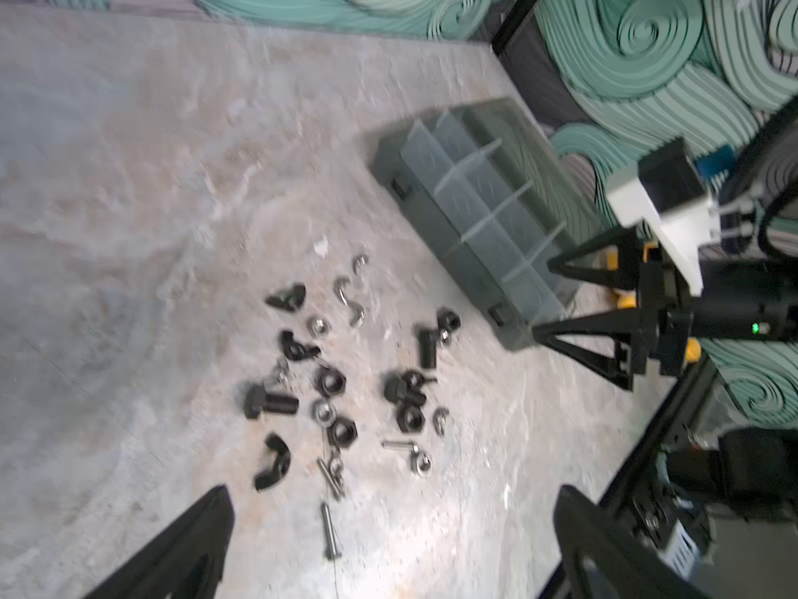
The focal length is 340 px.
Input: Based on the photo, which is farther from the gripper's fingertips: the thin screw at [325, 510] or the black nut at [411, 421]?
Output: the black nut
Input: Is the silver nut at [325, 413] within the 140 millimetres mark from the gripper's fingertips when measured in a straight line? Return a boolean.
Output: false
